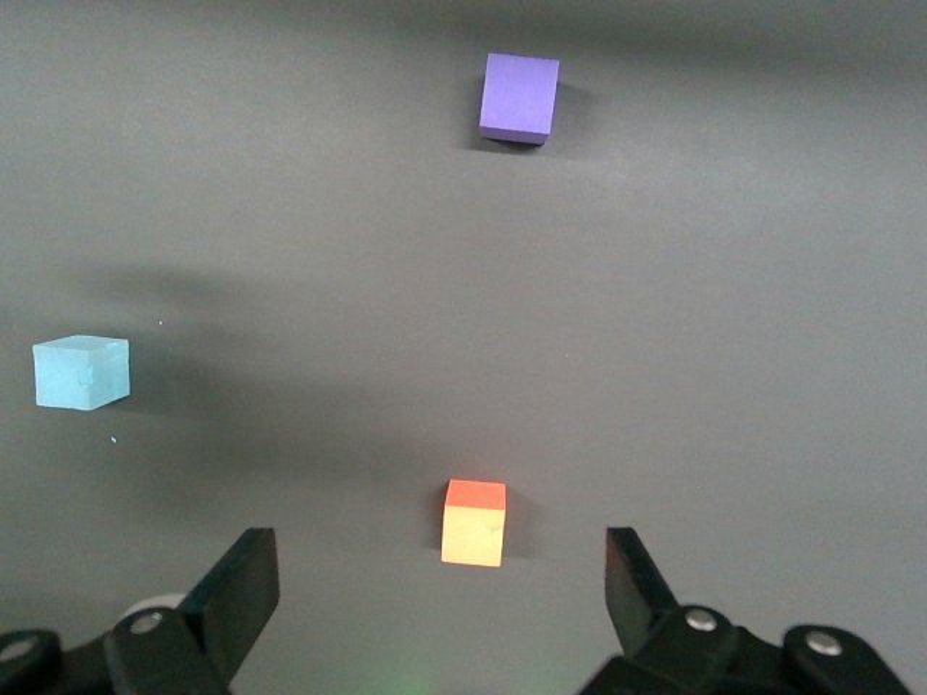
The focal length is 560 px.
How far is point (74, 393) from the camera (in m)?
0.554
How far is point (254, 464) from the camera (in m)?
0.622
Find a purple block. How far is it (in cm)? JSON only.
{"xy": [519, 90], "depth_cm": 47.4}
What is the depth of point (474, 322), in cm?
57.6
